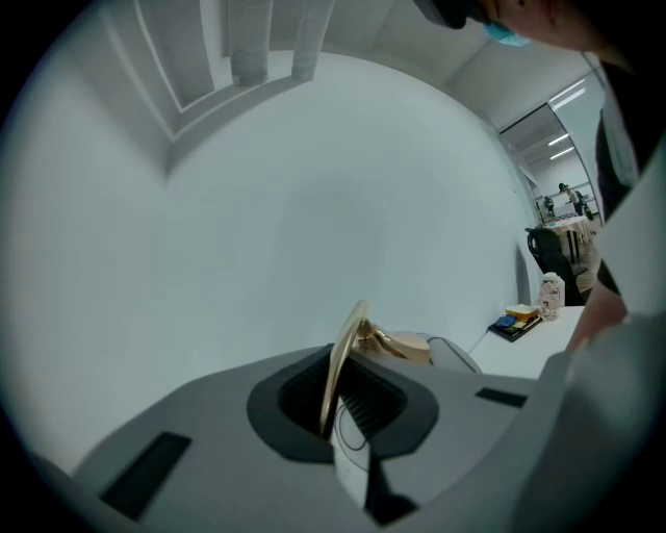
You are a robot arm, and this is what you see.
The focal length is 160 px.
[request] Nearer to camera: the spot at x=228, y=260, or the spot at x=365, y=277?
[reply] the spot at x=228, y=260
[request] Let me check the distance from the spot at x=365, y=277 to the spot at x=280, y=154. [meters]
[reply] 0.388 m
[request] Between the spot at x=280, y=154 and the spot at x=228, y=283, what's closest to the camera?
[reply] the spot at x=228, y=283
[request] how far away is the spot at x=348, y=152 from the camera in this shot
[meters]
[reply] 0.402 m
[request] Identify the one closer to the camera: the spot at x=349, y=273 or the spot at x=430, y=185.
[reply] the spot at x=349, y=273
